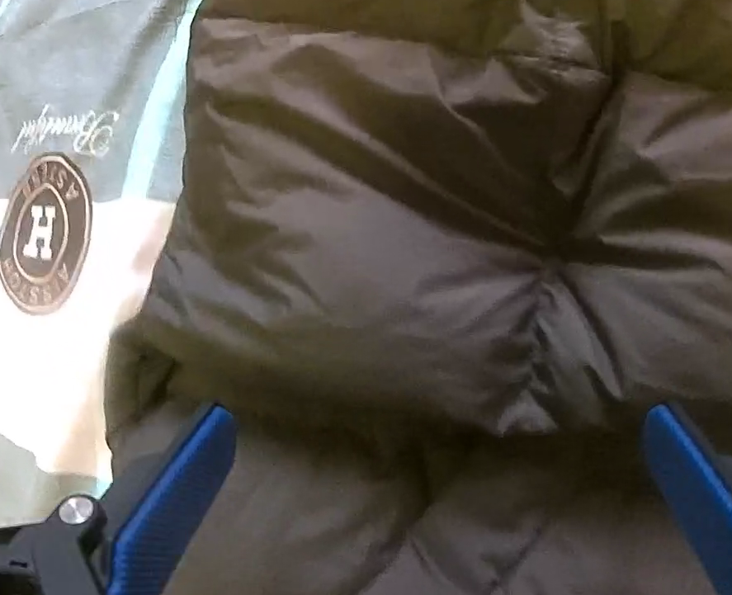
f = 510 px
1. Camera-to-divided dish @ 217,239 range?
No divided dish in view, so I can't say.
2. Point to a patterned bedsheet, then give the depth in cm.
24,84, 24.6 centimetres
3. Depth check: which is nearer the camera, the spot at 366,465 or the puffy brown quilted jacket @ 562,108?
The puffy brown quilted jacket @ 562,108.
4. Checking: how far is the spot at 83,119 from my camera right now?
23.0 centimetres.
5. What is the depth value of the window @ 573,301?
I can't find the window in this picture.
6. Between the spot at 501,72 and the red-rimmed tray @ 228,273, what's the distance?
This photo doesn't show any red-rimmed tray.
